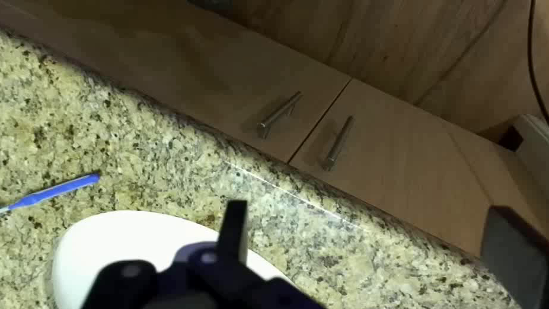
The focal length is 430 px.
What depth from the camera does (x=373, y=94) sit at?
3.372ft

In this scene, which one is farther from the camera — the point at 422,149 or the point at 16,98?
the point at 422,149

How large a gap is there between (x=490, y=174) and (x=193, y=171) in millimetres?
604

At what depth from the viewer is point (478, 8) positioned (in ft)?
3.633

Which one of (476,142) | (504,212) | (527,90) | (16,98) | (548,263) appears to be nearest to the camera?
(548,263)

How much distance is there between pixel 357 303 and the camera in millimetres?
452

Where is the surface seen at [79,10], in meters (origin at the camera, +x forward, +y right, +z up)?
(0.737, -0.321, 0.236)

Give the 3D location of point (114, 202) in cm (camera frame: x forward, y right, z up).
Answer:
(50.1, -18.2, -5.5)

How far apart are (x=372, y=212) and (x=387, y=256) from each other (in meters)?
0.047

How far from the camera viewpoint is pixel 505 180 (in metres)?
0.815

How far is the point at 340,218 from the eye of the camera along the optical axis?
426 mm

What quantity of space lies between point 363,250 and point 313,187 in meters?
0.081

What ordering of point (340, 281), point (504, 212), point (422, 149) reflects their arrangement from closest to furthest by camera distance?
point (504, 212) < point (340, 281) < point (422, 149)

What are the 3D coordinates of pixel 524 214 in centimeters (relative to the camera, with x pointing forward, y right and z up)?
(67.9, 39.9, -9.6)

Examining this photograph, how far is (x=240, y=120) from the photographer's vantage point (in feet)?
1.839

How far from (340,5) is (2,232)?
0.975 m

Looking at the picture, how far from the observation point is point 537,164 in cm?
92.6

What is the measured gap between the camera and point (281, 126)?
617 mm

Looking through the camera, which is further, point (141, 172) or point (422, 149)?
point (422, 149)

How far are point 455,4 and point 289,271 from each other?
3.111ft

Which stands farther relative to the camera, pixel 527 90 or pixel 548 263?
pixel 527 90

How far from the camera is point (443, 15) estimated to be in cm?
113.5

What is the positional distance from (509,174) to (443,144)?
0.486ft
